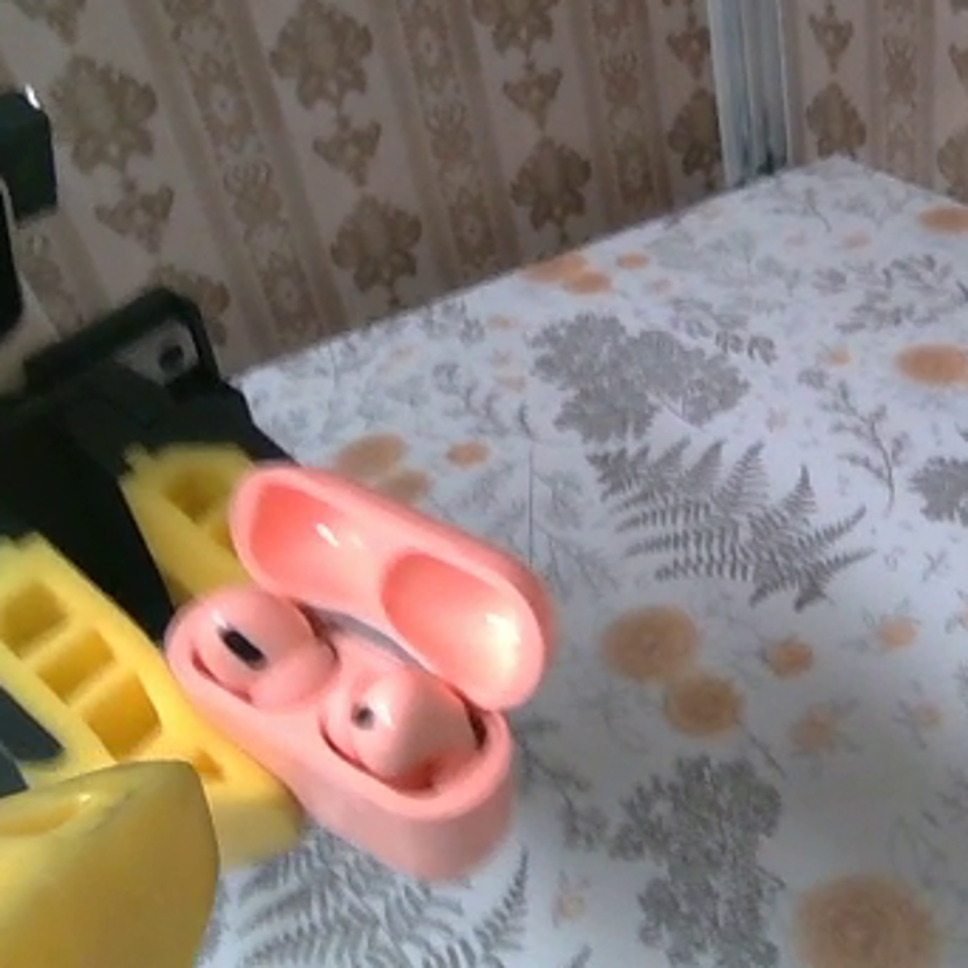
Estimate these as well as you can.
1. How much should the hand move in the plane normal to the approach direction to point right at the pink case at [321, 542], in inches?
left 2.1 inches / down 1.0 inches
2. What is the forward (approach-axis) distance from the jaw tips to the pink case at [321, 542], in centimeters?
7.9 centimeters
